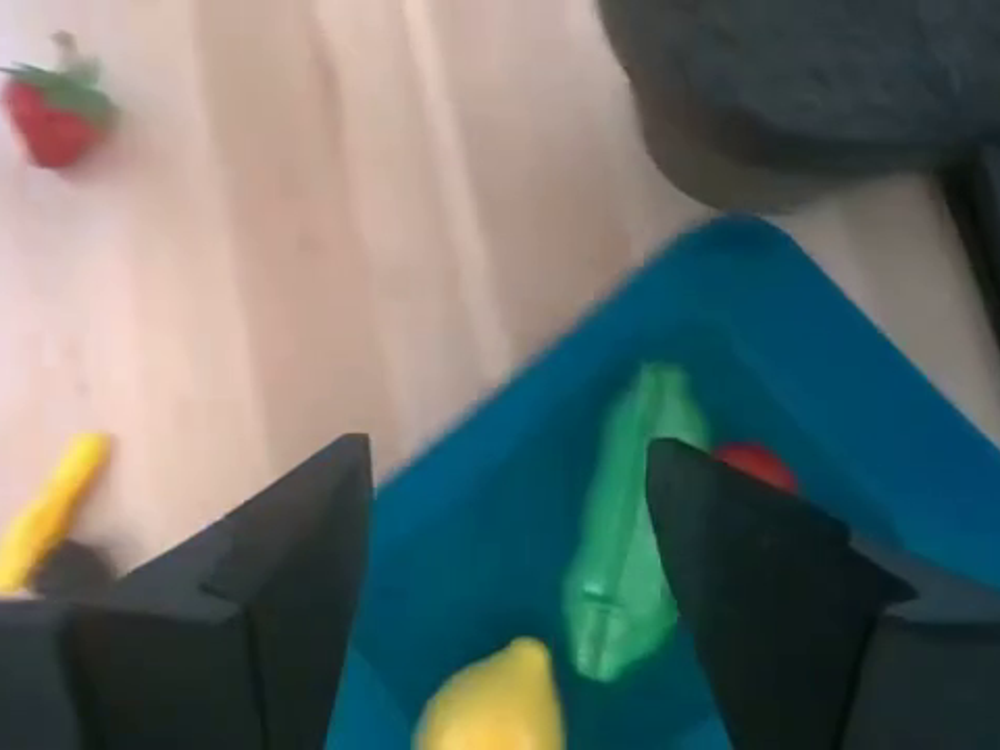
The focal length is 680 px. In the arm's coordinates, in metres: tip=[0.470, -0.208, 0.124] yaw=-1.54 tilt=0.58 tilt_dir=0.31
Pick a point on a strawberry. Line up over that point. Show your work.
Strawberry: pixel (57, 105)
Going straight down, the gripper lands at: (537, 499)
Error right in the picture ≈ -0.177 m
Error up in the picture ≈ 0.148 m
Picture right, in the arm's axes = (cos(yaw), sin(yaw)) = (cos(-1.54), sin(-1.54)) = (0.031, -1.000)
Picture up, in the arm's axes = (-sin(yaw), cos(yaw)) = (1.000, 0.031)
Move = error right × picture right + error up × picture up = -0.177 × (0.031, -1.000) + 0.148 × (1.000, 0.031) = (0.143, 0.182) m
Goal = tip + move = (0.470, -0.208) + (0.143, 0.182) = (0.613, -0.026) m
Length of the move = √(0.143² + 0.182²) = 0.231 m
Lined up before moving (within 0.02 m)? 0.231 ≥ 0.02, so no
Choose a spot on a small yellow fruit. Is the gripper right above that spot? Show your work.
Small yellow fruit: pixel (492, 711)
Going straight down, the gripper lands at: (537, 499)
Error right in the picture ≈ -0.013 m
Error up in the picture ≈ -0.061 m
Picture right, in the arm's axes = (cos(yaw), sin(yaw)) = (cos(-1.54), sin(-1.54)) = (0.031, -1.000)
Picture up, in the arm's axes = (-sin(yaw), cos(yaw)) = (1.000, 0.031)
Move = error right × picture right + error up × picture up = -0.013 × (0.031, -1.000) + (-0.061) × (1.000, 0.031) = (-0.061, 0.011) m
Goal = tip + move = (0.470, -0.208) + (-0.061, 0.011) = (0.409, -0.197) m
Length of the move = √((-0.061)² + 0.011²) = 0.062 m
Lined up (within 0.02 m)? 0.062 ≥ 0.02, so no
